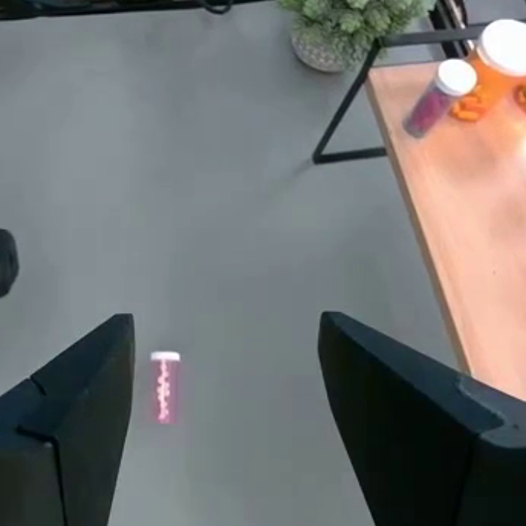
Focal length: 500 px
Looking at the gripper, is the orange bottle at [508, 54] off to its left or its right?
Right for the orange bottle at [508, 54].

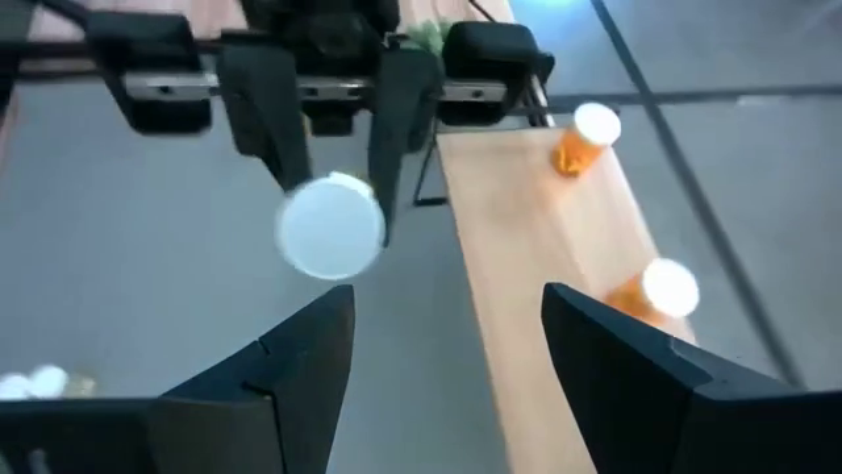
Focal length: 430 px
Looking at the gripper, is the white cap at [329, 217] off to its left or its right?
Left for the white cap at [329, 217].

